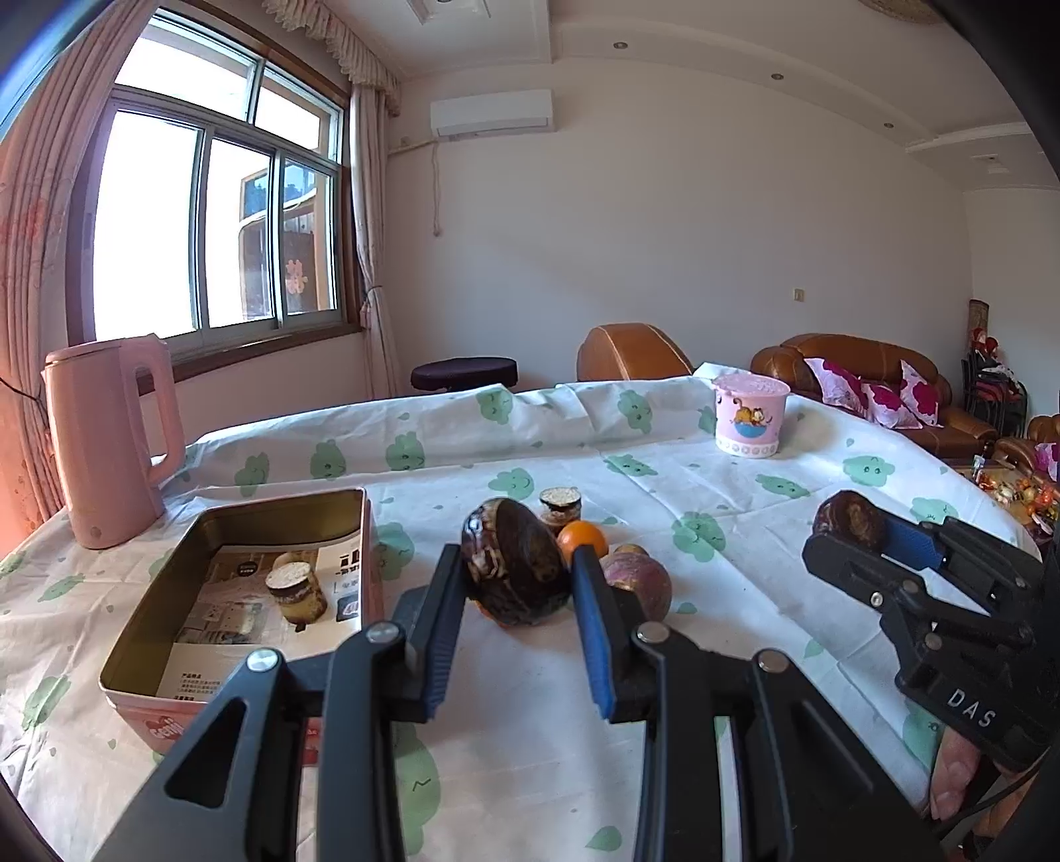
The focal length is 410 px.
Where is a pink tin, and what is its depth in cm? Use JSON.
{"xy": [748, 402], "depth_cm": 40.5}
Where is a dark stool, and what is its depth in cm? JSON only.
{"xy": [469, 372], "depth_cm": 208.1}
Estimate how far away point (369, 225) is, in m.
1.946
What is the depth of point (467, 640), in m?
0.206
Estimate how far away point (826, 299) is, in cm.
215.8
